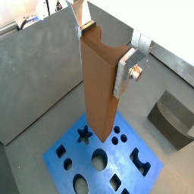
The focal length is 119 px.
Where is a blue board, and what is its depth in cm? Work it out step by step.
Position in the image: (151, 179)
Edges: (44, 153), (153, 153)
Size in pixels = 153 − 44 = 109 px
True size ≈ 29.2 cm
Depth = focal length × true size ÷ size in pixels = 119 × 29.2 ÷ 109 = 31.9 cm
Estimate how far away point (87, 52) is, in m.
0.130
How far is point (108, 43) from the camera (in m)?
0.536
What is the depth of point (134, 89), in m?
0.477
